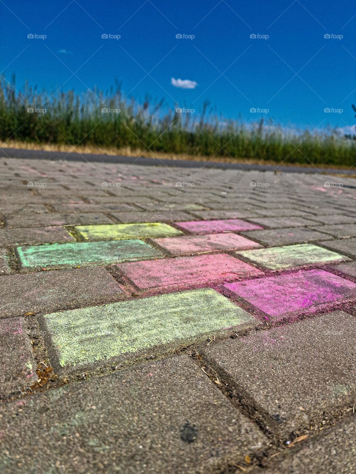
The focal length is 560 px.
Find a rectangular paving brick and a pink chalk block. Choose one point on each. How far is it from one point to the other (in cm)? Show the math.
Rectangular paving brick: at (138, 327), depth ≈ 58.3 cm
Pink chalk block: at (187, 270), depth ≈ 74.0 cm
Gap in the image plane ≈ 7.4 cm
Depth gap = 74.0 − 58.3 = 15.7 cm
Distance = √(gap in the image plane² + depth gap²) = √(7.4² + 15.7²) = 17.4 cm
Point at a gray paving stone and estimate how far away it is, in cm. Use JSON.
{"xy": [56, 220], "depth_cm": 95.9}
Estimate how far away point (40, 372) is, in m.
0.511
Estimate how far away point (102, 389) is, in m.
0.496
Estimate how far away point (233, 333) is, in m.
0.588
